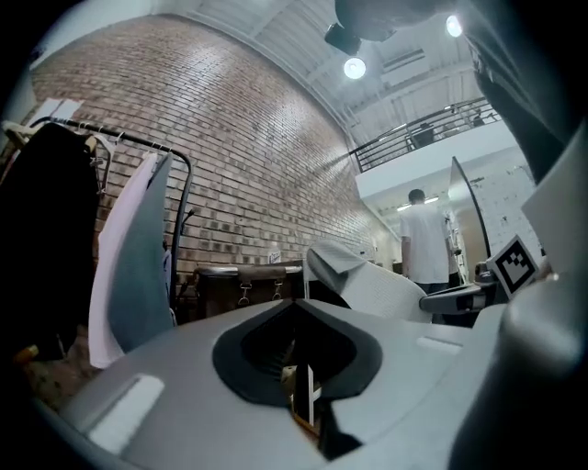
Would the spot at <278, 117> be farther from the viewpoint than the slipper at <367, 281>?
Yep
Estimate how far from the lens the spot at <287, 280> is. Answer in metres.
0.46 m
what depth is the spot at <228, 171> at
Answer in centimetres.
84 cm
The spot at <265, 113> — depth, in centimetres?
126 cm
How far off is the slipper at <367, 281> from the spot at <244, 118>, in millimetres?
1522 mm
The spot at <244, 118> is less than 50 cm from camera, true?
Nope
